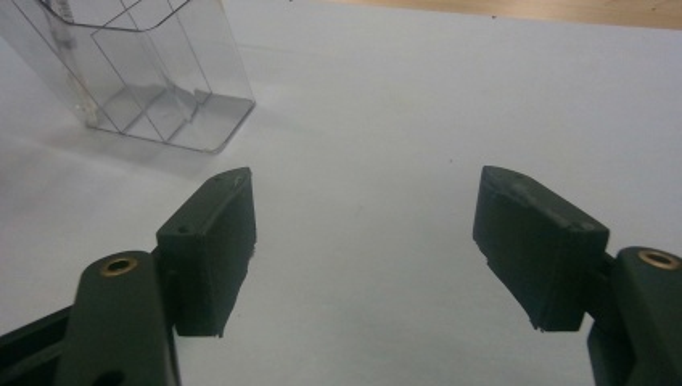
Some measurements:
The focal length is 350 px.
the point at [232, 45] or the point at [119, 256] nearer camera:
The point at [119, 256]
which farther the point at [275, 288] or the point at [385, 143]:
The point at [385, 143]
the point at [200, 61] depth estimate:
0.203 metres
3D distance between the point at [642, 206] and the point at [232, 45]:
0.250 metres
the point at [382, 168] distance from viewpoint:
0.213 metres
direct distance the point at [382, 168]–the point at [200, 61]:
0.123 metres
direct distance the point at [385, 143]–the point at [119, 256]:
0.177 metres
